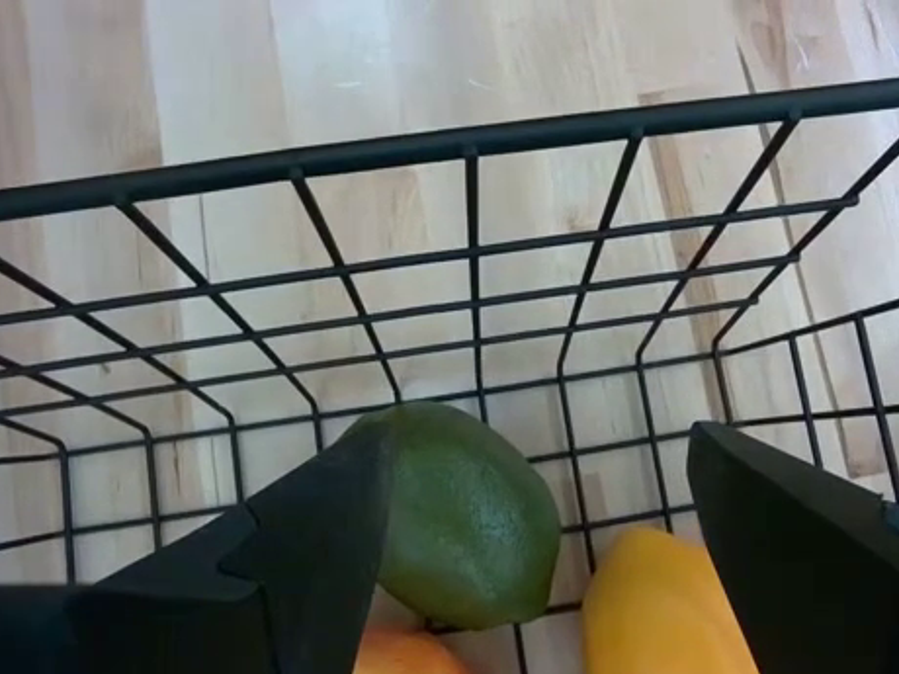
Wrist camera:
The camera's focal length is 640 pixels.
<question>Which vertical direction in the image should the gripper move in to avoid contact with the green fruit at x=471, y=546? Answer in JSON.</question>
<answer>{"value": "up"}</answer>
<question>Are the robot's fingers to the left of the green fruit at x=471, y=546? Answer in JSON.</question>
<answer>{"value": false}</answer>
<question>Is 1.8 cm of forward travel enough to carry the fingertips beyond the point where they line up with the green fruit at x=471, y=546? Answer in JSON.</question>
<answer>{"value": false}</answer>
